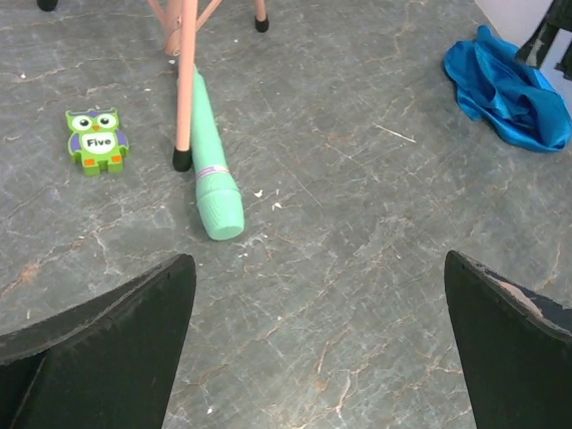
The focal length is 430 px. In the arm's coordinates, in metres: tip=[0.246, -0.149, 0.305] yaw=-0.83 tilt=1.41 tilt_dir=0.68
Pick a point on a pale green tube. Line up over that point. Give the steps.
Pale green tube: at (217, 192)
Going straight down, the gripper lands at: (209, 381)
Gap right in the image ≈ -0.019 m
Gap up in the image ≈ 0.169 m
Image right, in the arm's axes = (cos(yaw), sin(yaw)) = (cos(-0.83), sin(-0.83)) = (0.675, -0.738)
Image up, in the arm's axes = (-sin(yaw), cos(yaw)) = (0.738, 0.675)
Move = gap right × image right + gap up × image up = -0.019 × (0.675, -0.738) + 0.169 × (0.738, 0.675) = (0.112, 0.128) m
Goal = tip + move = (0.246, -0.149) + (0.112, 0.128) = (0.358, -0.021) m
Length of the move = √(0.112² + 0.128²) = 0.170 m
Lined up before the move (within 0.02 m)? 0.170 ≥ 0.02, so no
